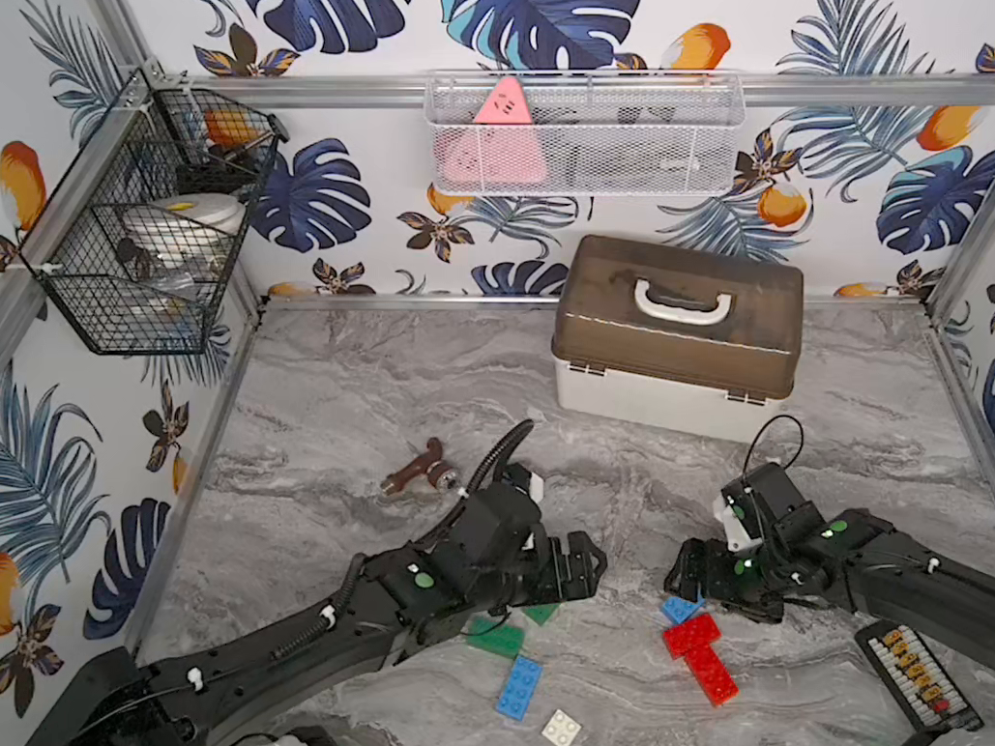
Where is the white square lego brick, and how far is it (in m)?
(562, 730), 0.801 m
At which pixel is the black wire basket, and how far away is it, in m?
(138, 252), 0.836 m
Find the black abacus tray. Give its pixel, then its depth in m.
(899, 652), 0.850 m
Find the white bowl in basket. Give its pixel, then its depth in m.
(224, 211), 0.851 m
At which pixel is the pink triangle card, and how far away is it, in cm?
(493, 149), 88.3 cm
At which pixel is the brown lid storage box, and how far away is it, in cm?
(668, 336), 91.5 cm
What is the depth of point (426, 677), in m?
0.85
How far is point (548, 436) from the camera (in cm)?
107.4
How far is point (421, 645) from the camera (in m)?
0.60
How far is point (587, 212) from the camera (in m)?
1.14
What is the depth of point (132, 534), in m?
0.95
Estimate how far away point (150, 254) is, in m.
0.86
